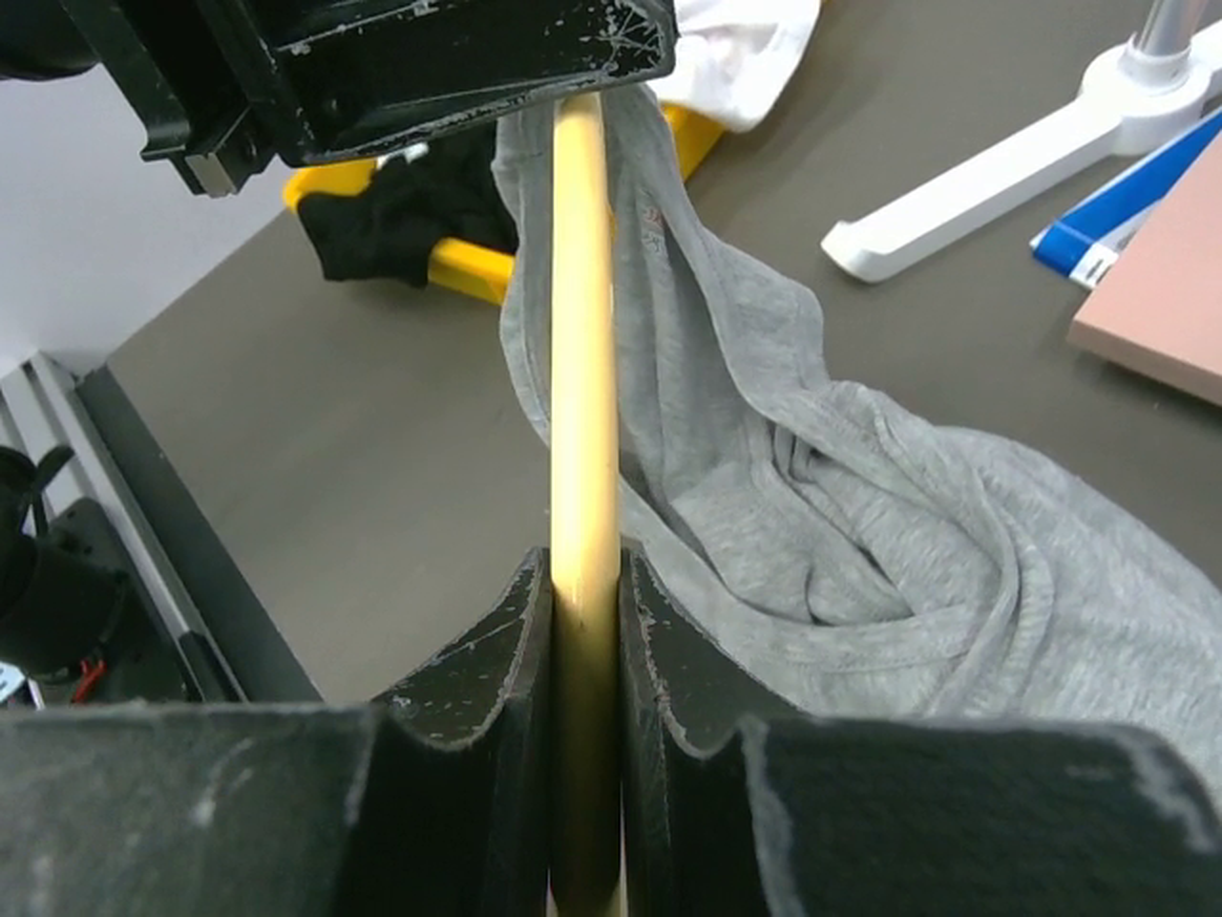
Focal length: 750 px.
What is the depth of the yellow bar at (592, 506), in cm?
12.7
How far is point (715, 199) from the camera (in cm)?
46.9
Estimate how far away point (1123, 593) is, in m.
0.231
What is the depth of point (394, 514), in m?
0.415
